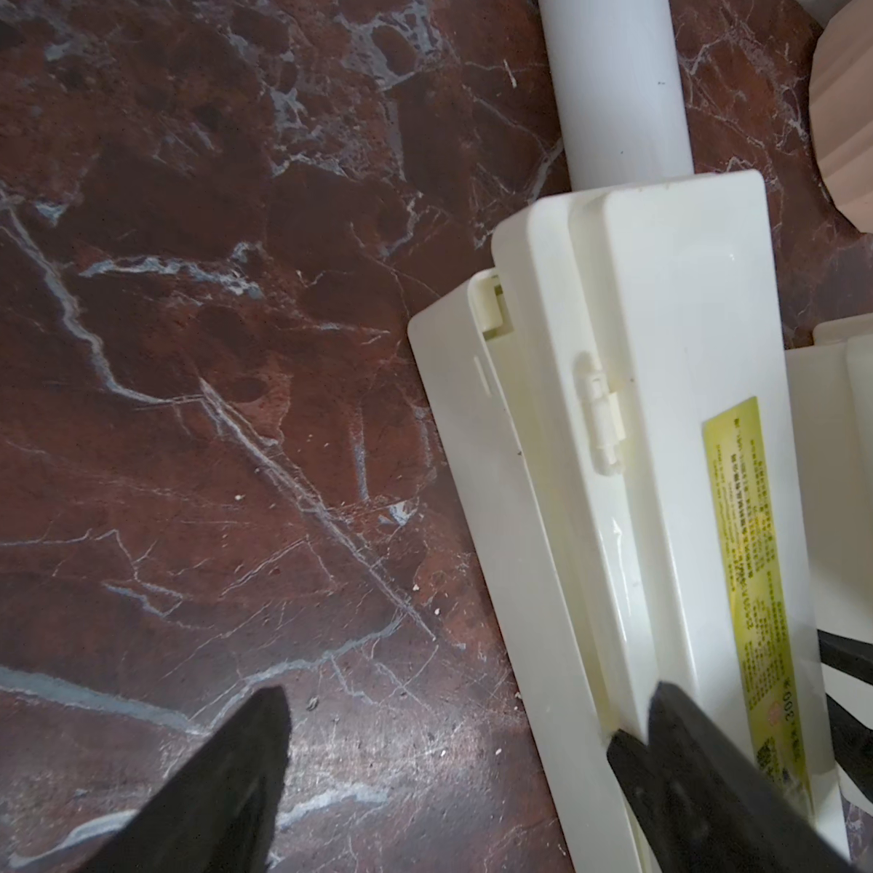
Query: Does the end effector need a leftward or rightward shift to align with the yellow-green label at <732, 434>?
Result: right
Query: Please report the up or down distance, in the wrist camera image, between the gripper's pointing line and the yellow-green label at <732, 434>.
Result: 1.5 cm up
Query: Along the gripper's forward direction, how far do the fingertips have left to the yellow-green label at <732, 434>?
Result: 8.1 cm
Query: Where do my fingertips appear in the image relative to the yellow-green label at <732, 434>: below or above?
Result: below
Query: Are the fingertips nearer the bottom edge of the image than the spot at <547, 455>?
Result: yes
